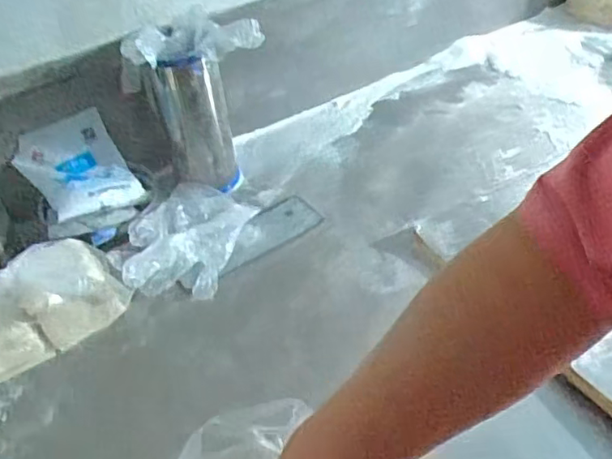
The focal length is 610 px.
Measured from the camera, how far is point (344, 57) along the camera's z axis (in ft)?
3.249

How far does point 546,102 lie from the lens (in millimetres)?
943

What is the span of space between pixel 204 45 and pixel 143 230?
228 mm

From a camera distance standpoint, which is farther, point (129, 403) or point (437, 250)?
point (437, 250)

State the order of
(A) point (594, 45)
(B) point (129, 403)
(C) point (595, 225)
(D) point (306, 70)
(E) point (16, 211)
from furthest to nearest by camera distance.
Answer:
(A) point (594, 45) > (D) point (306, 70) > (E) point (16, 211) > (B) point (129, 403) > (C) point (595, 225)

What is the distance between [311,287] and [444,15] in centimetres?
63.9

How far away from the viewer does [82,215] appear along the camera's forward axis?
0.712 metres

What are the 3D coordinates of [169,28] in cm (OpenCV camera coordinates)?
(-16.5, -24.4, 74.8)

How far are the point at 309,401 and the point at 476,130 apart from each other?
51.7 centimetres

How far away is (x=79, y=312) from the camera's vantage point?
64.3 cm

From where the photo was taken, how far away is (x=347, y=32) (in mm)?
965

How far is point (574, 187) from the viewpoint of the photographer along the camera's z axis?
11.38 inches

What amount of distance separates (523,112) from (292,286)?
1.605 feet

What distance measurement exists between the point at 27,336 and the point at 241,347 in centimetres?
21.2

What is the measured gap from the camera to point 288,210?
31.23 inches

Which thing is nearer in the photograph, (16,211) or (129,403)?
(129,403)

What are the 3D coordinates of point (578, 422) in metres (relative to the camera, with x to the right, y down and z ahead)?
(0.238, 0.169, 0.522)

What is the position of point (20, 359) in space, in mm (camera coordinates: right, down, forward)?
(-287, 131, 626)

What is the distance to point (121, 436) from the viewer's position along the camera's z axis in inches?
22.43

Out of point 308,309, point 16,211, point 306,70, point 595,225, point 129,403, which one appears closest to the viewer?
point 595,225

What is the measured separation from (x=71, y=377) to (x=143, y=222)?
0.651 ft

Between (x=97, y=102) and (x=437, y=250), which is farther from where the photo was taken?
(x=97, y=102)

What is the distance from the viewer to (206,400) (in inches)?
23.17
